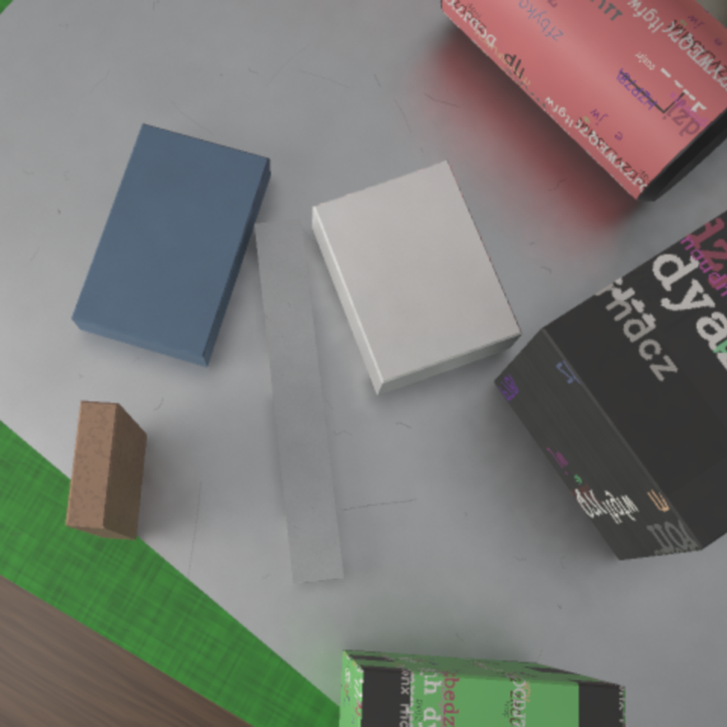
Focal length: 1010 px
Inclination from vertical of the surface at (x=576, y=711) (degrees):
90
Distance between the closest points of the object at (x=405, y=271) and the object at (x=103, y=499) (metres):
0.092
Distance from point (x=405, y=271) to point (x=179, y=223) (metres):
0.092
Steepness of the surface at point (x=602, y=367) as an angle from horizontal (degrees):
0
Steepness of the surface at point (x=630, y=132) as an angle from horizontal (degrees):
61
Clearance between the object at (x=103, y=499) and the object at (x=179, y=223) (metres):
0.033
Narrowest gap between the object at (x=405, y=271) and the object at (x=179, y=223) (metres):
0.023
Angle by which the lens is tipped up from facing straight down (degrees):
14
